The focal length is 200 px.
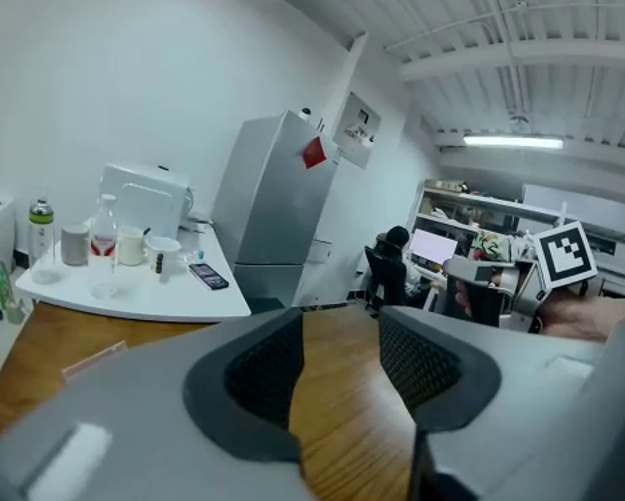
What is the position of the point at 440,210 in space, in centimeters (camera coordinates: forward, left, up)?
(266.9, -194.9, 55.4)

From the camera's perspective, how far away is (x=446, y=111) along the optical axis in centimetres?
202.7

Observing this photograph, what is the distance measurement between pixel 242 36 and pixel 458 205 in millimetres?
3374

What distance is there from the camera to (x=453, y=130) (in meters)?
2.417

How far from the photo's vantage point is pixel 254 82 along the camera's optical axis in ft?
3.860

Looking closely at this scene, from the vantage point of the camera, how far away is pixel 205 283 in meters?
0.610

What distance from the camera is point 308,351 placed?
1.735 ft

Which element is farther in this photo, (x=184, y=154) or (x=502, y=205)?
(x=502, y=205)

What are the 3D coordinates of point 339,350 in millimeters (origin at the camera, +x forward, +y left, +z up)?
(567, -72, -290)

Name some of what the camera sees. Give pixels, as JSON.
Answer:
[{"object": "card holder", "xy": [93, 358]}]

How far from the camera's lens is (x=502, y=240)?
83.1 cm

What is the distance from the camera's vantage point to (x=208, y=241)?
0.968m

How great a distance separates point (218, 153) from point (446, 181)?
2.901 m

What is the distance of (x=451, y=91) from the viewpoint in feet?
5.266

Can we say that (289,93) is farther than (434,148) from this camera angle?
No

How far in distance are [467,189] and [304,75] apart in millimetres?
2606

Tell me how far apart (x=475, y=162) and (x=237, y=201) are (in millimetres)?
3606

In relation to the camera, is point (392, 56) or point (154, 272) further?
point (392, 56)
